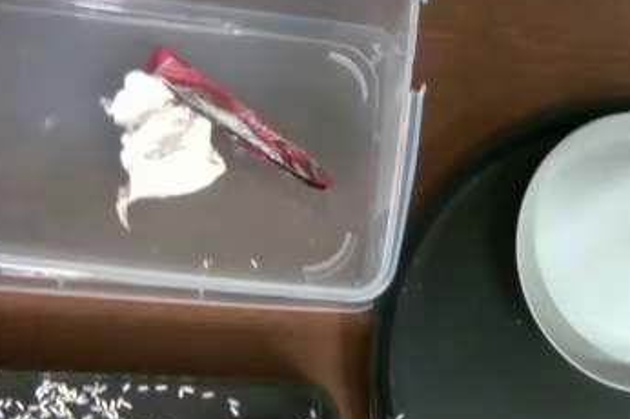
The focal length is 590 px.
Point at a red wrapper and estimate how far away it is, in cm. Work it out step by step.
Position in the image: (241, 121)
Endpoints: (151, 58), (328, 187)
Size in pixels = sqrt((328 - 151)**2 + (187 - 58)**2) = 219 px
Actual size ~ 13.1 cm
Depth = focal length * actual size / size in pixels = 590 * 13.1 / 219 = 35.3 cm
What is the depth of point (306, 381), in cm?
37.7
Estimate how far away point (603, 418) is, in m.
0.395
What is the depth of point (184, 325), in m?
0.371
